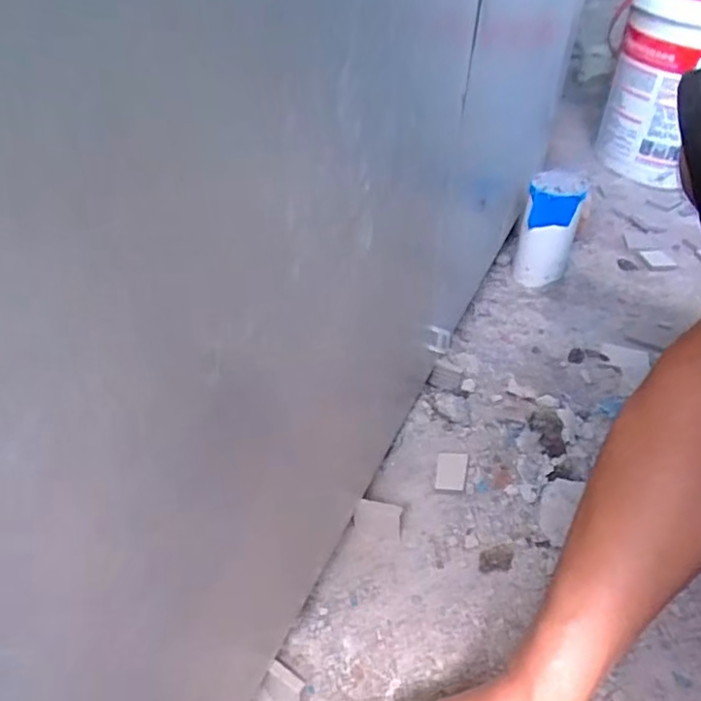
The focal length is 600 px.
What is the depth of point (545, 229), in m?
0.855
